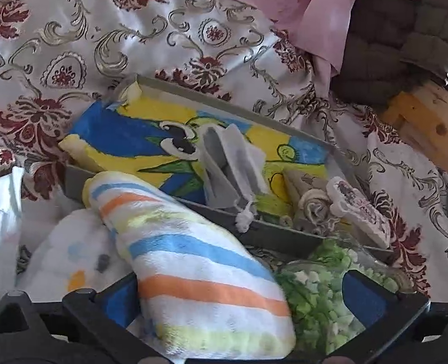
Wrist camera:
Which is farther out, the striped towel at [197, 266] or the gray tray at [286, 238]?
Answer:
gray tray
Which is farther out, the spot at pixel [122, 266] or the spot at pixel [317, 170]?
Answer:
spot at pixel [317, 170]
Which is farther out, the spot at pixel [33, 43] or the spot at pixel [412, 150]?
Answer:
spot at pixel [412, 150]
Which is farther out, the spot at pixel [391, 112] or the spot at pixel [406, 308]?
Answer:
spot at pixel [391, 112]
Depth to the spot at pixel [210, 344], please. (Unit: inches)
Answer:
5.1
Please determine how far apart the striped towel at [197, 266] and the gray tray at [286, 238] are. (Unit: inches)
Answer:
6.2
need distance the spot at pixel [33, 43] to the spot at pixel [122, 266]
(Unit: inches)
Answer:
16.0
